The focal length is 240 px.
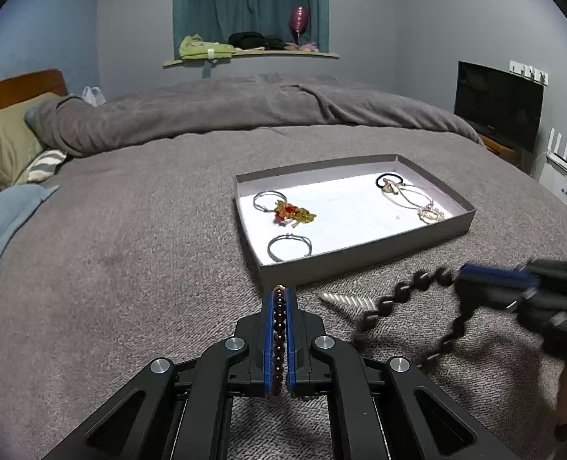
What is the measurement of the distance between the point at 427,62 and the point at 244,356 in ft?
8.035

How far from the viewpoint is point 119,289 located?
0.206 m

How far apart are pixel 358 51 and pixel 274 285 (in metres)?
2.561

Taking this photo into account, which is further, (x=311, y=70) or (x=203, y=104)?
(x=311, y=70)

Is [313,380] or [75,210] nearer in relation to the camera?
[313,380]

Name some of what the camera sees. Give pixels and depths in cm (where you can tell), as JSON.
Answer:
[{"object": "small-bead bracelet", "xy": [279, 326]}, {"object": "tray", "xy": [363, 258], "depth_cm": 21.5}]

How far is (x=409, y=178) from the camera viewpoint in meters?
0.371

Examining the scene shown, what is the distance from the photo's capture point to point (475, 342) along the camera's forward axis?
0.139m

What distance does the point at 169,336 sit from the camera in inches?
6.68

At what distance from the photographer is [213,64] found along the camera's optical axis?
1.694m

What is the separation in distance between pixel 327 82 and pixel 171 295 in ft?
4.128

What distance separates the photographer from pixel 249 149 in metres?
0.520

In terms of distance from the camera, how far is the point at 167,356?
15.4 centimetres

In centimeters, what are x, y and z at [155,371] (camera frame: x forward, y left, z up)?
(6.0, 4.1, -4.5)

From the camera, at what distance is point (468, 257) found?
0.223 m

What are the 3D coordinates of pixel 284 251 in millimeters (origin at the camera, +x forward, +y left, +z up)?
(254, -1, -22)

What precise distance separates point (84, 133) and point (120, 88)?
1541 mm

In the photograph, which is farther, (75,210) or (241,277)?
(75,210)
